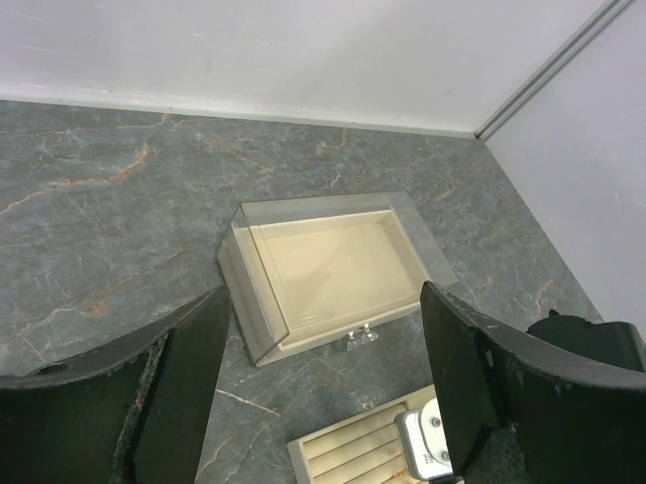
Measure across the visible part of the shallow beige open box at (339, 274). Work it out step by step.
Real size ≈ 15.3 cm
Edge pixels: (316, 197), (356, 331)
Size in pixels = sqrt((356 - 316)^2 + (331 - 197)^2) = 140 px
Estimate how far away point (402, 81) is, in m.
0.711
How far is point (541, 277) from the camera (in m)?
0.750
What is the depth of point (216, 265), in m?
0.449
